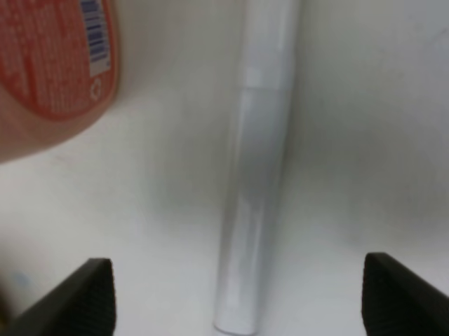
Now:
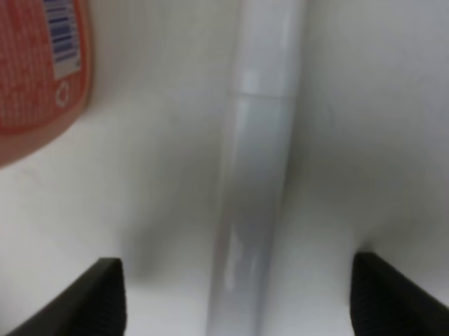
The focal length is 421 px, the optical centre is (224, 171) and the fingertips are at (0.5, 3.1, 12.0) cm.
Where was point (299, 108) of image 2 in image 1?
[293, 99]
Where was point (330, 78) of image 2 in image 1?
[320, 73]
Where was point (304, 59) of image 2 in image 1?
[297, 56]
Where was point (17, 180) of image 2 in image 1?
[52, 164]
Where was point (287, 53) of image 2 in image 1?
[284, 52]
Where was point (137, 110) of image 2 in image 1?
[157, 104]
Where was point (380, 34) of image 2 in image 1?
[363, 34]
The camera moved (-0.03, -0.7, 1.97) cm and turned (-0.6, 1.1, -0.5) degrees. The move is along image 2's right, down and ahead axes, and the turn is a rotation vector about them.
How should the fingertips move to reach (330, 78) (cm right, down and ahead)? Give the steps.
Match in image 1: (320, 73)
Lens distortion: small
Corrected for the turn = (320, 73) rotated by (0.6, -1.1, 0.5) degrees = (313, 70)
Shift in x = 313 − 330 = -17 px
Pixels from centre = 313 − 224 = 89 px
Depth = (focal length × move right − pixels from centre × move ahead) / shift = (421 × (-0.03) − 89 × 1.97) / (-17) = (-12.63 − 175.33) / (-17) = -187.96 / (-17) = 11.1 cm
Right of the camera = (x − centre x) × depth / focal length = (330 − 224) × 11.1 / 421 = 2.8 cm
Down from the camera = (y − centre y) × depth / focal length = (78 − 171) × 11.1 / 421 = -2.5 cm
From the fingertips = (right, down, depth) − fingertips = (2.8, -2.5, 11.1) − (0.5, 3.1, 12.0) = (2.3, -5.6, -0.9) cm
Is that point where the fingertips would close? no
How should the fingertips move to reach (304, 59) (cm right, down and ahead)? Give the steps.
Match in image 1: (297, 56)
Lens distortion: small
Corrected for the turn = (297, 56) rotated by (0.6, -1.1, 0.5) degrees = (290, 52)
Shift in x = 290 − 304 = -14 px
Pixels from centre = 290 − 224 = 66 px
Depth = (focal length × move right − pixels from centre × move ahead) / shift = (421 × (-0.03) − 66 × 1.97) / (-14) = (-12.63 − 130.02) / (-14) = -142.65 / (-14) = 10.2 cm
Right of the camera = (x − centre x) × depth / focal length = (304 − 224) × 10.2 / 421 = 1.9 cm
Down from the camera = (y − centre y) × depth / focal length = (59 − 171) × 10.2 / 421 = -2.7 cm
From the fingertips = (right, down, depth) − fingertips = (1.9, -2.7, 10.2) − (0.5, 3.1, 12.0) = (1.4, -5.8, -1.8) cm
Is that point where the fingertips would close? no
